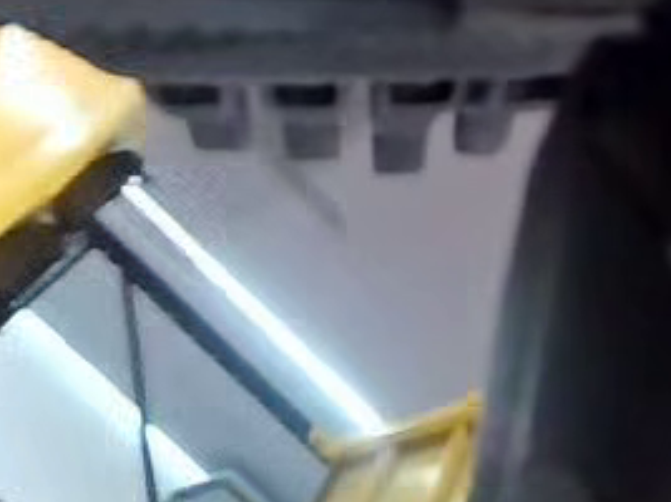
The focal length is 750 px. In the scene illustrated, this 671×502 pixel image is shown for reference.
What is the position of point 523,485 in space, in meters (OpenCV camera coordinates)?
(0.015, 0.019, 0.060)

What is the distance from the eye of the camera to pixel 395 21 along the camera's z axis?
55 millimetres

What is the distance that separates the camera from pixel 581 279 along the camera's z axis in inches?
2.09

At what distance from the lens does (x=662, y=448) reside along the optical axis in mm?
50

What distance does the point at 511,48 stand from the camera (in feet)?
0.20

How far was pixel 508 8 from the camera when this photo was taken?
0.05 m

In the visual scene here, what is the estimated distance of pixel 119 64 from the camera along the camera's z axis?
0.234ft

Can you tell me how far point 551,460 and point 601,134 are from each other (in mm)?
25

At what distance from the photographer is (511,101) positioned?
0.261 feet

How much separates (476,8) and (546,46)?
0.01 m

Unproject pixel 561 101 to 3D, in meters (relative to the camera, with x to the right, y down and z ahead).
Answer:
(0.017, -0.011, 0.056)

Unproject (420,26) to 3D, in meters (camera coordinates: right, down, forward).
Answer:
(0.006, -0.017, 0.055)

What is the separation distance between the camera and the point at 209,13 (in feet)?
0.18

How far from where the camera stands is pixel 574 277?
5.4 cm
